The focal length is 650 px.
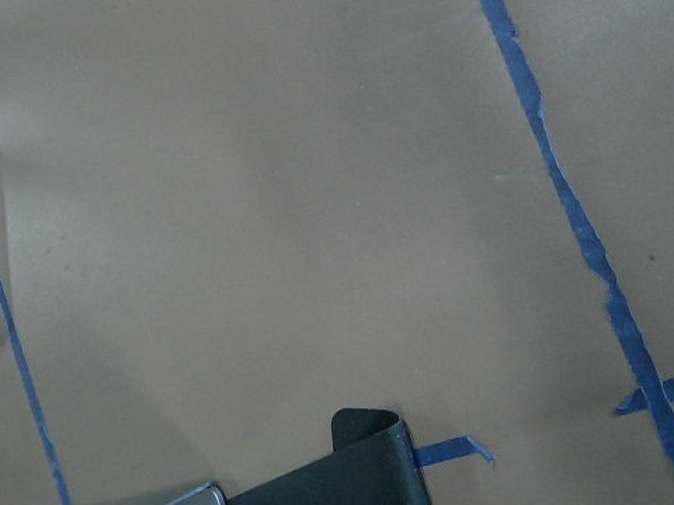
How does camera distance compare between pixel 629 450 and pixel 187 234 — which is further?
pixel 187 234

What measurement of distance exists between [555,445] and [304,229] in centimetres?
17.2

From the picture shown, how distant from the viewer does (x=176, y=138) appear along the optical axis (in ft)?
1.329

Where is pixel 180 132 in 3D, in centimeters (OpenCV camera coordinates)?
(-9.6, -7.4, 40.4)

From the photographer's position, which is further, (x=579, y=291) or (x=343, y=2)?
(x=343, y=2)

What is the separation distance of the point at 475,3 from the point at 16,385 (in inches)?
16.22

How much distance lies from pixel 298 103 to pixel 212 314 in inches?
5.41

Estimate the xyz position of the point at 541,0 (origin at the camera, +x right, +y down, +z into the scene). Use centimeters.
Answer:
(9.5, -11.7, 30.2)

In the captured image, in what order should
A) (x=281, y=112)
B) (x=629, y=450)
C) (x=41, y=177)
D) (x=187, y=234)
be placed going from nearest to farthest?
(x=629, y=450) → (x=281, y=112) → (x=187, y=234) → (x=41, y=177)

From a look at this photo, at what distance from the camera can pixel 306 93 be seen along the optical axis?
36.1 centimetres

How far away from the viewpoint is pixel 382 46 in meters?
0.340

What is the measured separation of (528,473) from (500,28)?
21.5 cm

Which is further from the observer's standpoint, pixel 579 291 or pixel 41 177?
pixel 41 177

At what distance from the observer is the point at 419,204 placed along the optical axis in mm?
333

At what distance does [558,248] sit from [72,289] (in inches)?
12.81

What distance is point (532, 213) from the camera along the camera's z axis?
0.307 metres

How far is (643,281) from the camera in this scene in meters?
0.286

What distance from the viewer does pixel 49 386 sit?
0.468 metres

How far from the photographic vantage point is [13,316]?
48.2cm

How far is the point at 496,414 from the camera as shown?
31.8cm

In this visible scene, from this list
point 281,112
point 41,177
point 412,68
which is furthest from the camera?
point 41,177

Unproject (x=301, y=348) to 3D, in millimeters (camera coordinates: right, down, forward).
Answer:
(-20, 55, 369)

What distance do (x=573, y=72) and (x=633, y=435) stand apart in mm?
167
